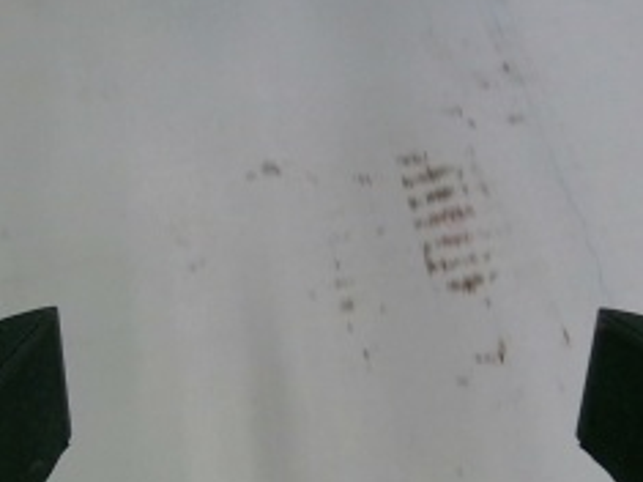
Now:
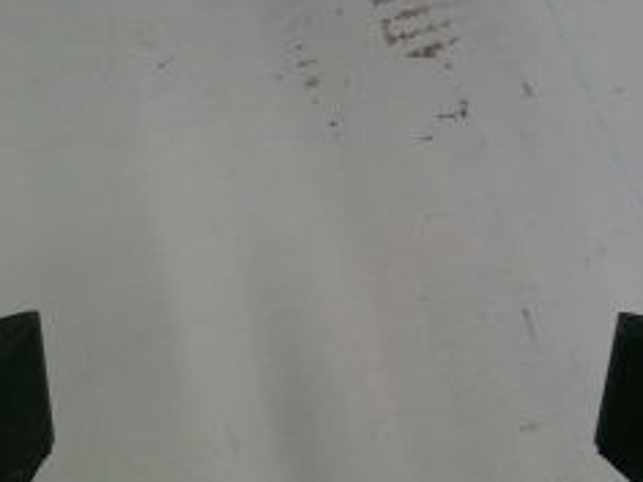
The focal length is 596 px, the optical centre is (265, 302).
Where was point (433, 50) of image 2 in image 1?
[474, 284]
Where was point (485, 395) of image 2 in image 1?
out of view
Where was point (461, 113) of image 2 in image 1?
[499, 358]
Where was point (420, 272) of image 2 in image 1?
out of view
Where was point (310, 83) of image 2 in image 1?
[346, 306]
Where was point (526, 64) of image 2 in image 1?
[567, 310]
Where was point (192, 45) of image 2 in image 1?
[226, 248]
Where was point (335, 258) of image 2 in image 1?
out of view
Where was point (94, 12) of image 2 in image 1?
[126, 199]
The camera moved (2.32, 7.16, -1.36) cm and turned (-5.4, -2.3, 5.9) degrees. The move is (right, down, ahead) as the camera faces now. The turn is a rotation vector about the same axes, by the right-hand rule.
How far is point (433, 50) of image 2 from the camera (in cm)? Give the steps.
In image 1: (474, 284)
Lens distortion: small
With the camera's turn undone = (474, 284) rotated by (5.4, 2.3, -5.9) degrees = (497, 204)
Shift in y = 204 - 50 = 154 px
Pixels from centre = 204 - 302 = -98 px
Depth = (focal length × move down - pixels from centre × move ahead) / shift = (596 × 7.16 - (-98) × (-1.36)) / 154 = (4267.36 - 133.28) / 154 = 4134.08 / 154 = 26.8 cm
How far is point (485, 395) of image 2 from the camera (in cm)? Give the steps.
In image 1: out of view, so can't triangulate
Depth ≈ 23.0 cm
